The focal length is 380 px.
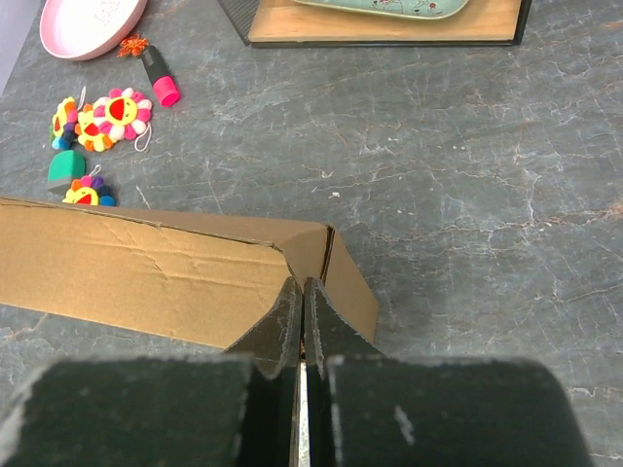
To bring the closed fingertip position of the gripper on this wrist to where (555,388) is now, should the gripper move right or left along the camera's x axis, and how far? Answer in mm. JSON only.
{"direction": "right", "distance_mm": 23}

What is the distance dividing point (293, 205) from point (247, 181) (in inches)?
2.47

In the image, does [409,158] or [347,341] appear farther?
[409,158]

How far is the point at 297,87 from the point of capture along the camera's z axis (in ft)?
1.38

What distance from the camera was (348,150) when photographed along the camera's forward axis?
38.0 cm

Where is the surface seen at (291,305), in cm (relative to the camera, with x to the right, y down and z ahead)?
(-0.5, 2.1, 11.2)

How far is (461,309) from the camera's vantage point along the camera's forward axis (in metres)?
0.31

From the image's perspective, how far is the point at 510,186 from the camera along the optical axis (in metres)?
0.32

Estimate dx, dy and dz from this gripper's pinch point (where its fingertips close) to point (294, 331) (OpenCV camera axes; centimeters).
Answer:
(-0.2, 0.3, -5.5)

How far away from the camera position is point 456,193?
1.097 feet

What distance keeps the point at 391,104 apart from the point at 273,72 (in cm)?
14.9

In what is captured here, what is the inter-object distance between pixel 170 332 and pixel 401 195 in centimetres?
24.1

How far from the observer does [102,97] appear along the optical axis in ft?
1.73

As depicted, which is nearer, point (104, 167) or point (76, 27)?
point (104, 167)

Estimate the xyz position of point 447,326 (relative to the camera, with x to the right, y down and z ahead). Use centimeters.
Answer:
(11.2, 7.5, 30.9)

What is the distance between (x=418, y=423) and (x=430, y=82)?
1.290 ft

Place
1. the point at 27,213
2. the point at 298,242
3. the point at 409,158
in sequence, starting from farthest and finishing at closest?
1. the point at 409,158
2. the point at 27,213
3. the point at 298,242

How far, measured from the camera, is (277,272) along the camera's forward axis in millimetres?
166

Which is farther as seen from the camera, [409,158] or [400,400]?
[409,158]

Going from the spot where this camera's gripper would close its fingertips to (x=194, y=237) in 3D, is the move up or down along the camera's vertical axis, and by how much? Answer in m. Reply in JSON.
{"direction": "up", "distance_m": 0.019}

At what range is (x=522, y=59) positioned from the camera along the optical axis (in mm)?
346

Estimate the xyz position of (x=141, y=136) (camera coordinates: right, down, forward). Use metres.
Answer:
(-0.211, -0.123, 0.474)

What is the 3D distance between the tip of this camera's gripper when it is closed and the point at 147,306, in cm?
8.8

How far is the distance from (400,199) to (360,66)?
158mm

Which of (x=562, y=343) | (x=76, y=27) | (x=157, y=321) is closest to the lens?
(x=157, y=321)

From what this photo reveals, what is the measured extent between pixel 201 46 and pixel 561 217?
0.45 m

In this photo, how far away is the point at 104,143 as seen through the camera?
0.49m
